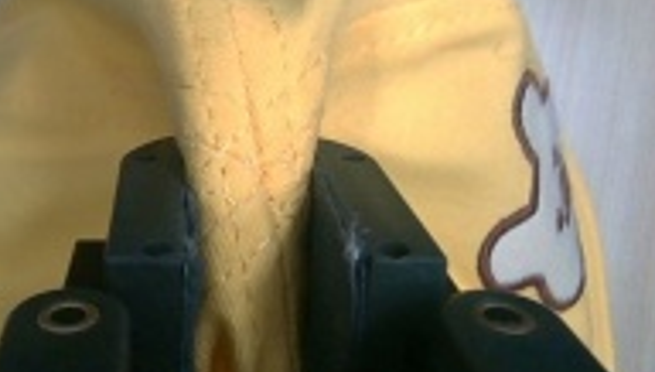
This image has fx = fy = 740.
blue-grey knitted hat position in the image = Not found.
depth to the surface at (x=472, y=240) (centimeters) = 15.0
